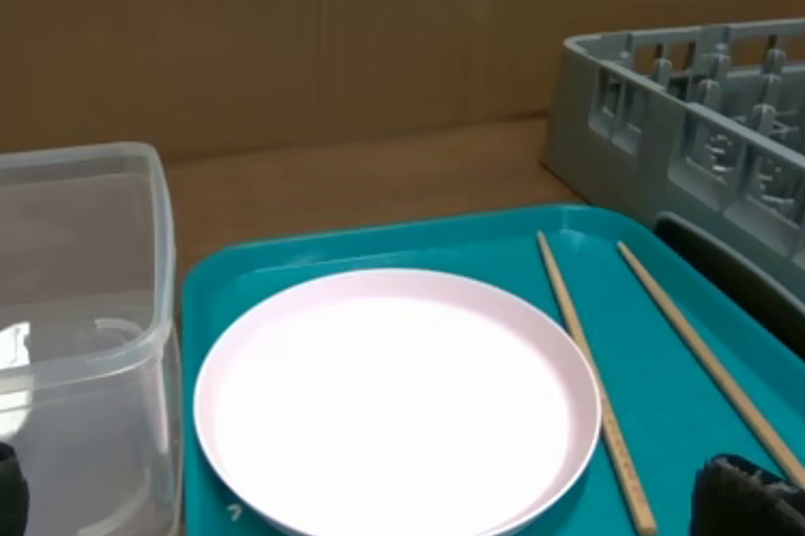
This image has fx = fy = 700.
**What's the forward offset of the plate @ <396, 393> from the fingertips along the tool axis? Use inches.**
8.0 inches.

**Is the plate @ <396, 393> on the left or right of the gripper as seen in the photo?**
Right.

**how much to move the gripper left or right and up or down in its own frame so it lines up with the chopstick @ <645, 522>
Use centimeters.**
Right by 11.4 centimeters / down by 15.4 centimeters.

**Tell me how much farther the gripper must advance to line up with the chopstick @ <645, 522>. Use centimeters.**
12.9 centimeters.

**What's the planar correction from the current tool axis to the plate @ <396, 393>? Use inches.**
Right by 0.7 inches / down by 5.8 inches.

